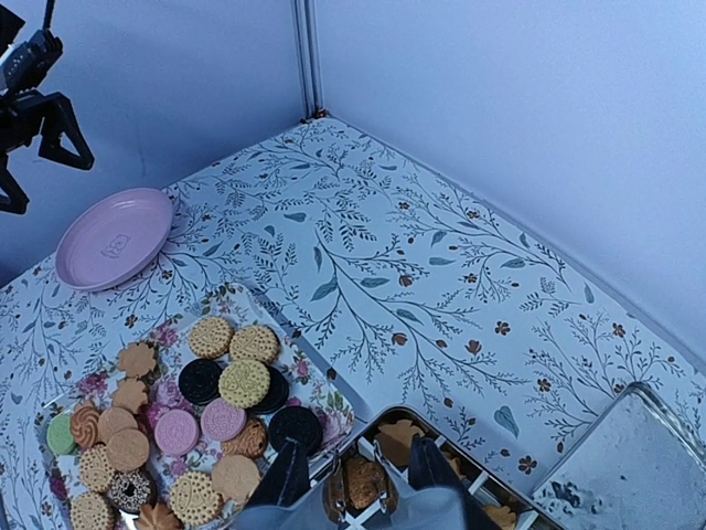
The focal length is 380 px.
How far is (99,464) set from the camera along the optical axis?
25.7cm

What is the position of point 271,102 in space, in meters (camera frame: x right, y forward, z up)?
(-0.160, 0.674, 0.312)

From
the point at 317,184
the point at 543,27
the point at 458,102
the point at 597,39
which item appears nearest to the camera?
the point at 597,39

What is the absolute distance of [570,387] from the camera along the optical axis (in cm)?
31.1

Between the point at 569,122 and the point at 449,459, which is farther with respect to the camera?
the point at 569,122

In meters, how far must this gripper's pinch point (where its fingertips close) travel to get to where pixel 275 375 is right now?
0.245

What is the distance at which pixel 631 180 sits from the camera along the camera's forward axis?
1.057 feet

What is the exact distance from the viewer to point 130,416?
28.6 cm

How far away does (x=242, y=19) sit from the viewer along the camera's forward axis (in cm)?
53.0

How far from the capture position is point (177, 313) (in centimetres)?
39.2

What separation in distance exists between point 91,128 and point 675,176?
78.2 centimetres

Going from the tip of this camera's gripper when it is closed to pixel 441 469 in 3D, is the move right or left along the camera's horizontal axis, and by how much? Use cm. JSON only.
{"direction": "right", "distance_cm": 1.8}

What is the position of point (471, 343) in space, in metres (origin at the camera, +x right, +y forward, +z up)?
(0.115, 0.353, -0.080)

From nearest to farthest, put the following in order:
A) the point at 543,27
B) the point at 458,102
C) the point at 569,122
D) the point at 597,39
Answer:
the point at 597,39 < the point at 543,27 < the point at 569,122 < the point at 458,102

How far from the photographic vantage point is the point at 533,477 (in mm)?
259

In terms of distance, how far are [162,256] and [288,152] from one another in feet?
0.882

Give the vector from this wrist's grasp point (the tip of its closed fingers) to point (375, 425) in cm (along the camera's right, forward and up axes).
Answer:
(1.4, 16.3, -6.6)

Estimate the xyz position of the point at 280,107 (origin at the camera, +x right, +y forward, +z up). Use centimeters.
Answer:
(-14.6, 69.2, 30.7)

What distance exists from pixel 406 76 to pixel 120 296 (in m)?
0.499

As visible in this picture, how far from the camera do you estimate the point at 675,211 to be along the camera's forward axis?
29.2 cm

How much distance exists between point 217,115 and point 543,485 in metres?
0.711

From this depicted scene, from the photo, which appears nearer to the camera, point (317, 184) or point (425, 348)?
point (425, 348)

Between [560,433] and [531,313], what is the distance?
0.135 meters

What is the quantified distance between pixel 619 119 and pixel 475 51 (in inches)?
7.56

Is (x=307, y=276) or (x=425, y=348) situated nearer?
(x=425, y=348)

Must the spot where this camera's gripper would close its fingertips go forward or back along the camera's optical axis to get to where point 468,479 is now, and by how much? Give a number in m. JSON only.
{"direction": "forward", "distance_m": 0.138}

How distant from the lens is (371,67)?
556 millimetres
